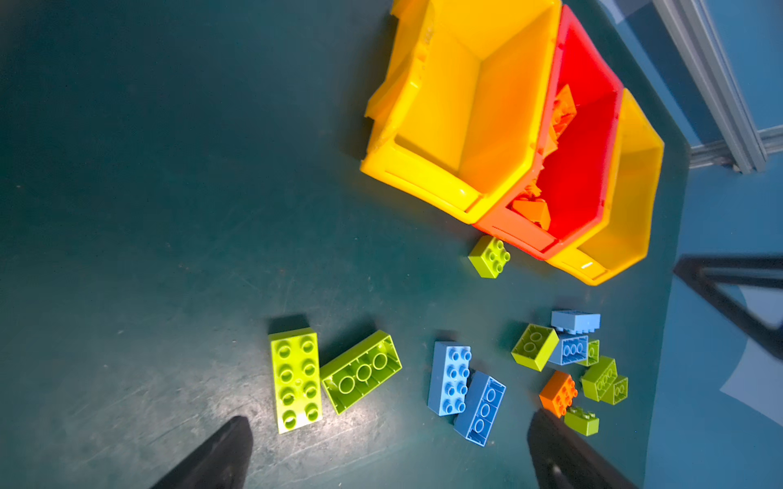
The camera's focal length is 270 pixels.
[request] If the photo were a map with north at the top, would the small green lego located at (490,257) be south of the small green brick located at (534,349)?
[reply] No
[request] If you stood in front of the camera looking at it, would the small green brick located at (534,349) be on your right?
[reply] No
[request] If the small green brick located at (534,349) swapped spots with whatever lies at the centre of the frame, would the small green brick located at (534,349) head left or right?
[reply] Left
